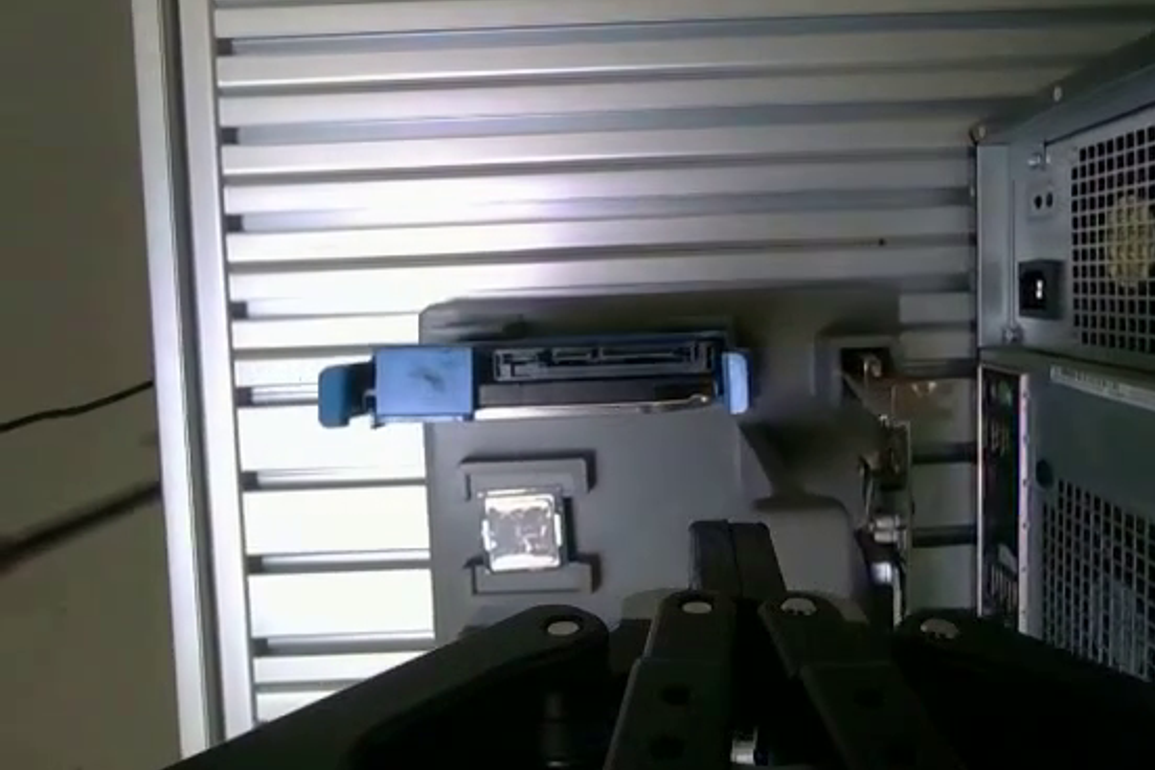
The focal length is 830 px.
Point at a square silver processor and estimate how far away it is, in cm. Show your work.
Pixel: (524, 522)
Endpoints: (482, 532), (561, 532)
Apparent size = 561 − 482 = 79 px
Real size ≈ 3.5 cm
Depth = focal length × real size ÷ apparent size = 830 × 3.5 ÷ 79 = 36.8 cm
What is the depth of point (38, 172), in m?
1.170
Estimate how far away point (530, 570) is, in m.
0.365
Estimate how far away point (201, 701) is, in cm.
38.4
